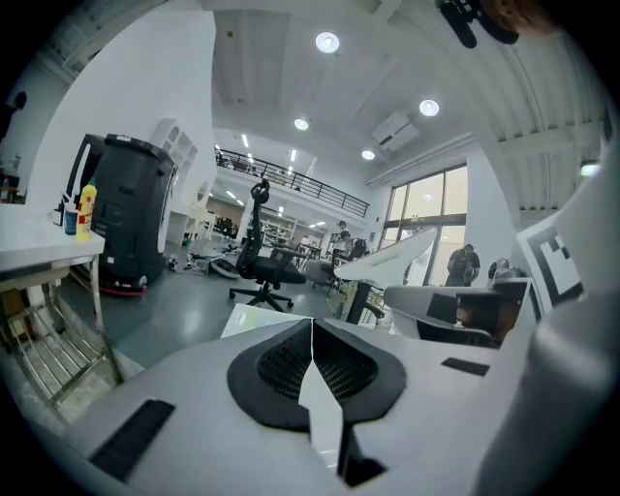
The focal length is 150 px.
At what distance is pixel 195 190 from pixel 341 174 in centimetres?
583.6

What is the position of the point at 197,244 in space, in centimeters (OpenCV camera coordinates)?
(-242.1, -6.0, 268.9)

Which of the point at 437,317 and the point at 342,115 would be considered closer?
the point at 437,317

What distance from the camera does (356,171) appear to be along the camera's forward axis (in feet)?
20.63

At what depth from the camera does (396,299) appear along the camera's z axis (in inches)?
4.97

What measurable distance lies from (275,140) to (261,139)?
68.8 centimetres

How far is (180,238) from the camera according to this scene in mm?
2190

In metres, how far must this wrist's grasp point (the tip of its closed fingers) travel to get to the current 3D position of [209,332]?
1.02

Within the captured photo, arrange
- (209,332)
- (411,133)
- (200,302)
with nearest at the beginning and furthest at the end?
(209,332), (200,302), (411,133)

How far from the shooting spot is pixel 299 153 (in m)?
5.87

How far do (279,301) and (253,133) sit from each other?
675.5 cm

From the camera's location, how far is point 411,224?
4.55m

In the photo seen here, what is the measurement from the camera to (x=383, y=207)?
5.94 meters

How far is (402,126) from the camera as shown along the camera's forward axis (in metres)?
3.34

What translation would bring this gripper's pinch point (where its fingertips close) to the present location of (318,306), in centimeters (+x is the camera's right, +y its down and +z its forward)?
(9.3, 69.5, 165.9)

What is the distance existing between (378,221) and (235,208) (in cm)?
627.4

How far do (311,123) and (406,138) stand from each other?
3.59 meters

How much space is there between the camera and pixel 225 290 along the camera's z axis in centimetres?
136.6

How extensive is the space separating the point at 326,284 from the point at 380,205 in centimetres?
516.6

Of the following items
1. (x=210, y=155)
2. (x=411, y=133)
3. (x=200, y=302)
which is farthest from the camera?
(x=411, y=133)

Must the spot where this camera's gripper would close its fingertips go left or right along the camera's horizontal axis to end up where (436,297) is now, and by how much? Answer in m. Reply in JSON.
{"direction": "right", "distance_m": 0.093}

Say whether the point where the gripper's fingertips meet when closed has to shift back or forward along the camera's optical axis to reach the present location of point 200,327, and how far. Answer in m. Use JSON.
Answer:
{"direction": "forward", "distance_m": 0.627}

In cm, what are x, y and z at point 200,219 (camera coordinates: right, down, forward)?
(-261.2, -66.5, 297.1)

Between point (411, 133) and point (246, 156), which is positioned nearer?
point (411, 133)

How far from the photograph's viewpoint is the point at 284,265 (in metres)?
1.06

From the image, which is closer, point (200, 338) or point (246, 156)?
point (200, 338)

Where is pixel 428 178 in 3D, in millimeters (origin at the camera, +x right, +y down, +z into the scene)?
(4277, -2488, 4162)
